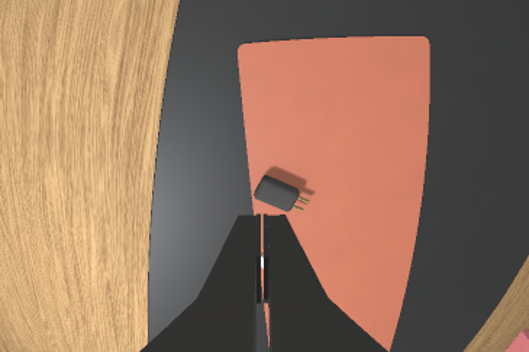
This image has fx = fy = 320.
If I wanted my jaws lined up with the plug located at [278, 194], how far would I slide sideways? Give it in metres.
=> right: 0.020 m
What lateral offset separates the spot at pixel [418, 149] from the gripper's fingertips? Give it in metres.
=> right: 0.192 m
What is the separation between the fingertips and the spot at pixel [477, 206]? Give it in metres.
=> 0.440 m
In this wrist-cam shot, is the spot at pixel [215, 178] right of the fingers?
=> no
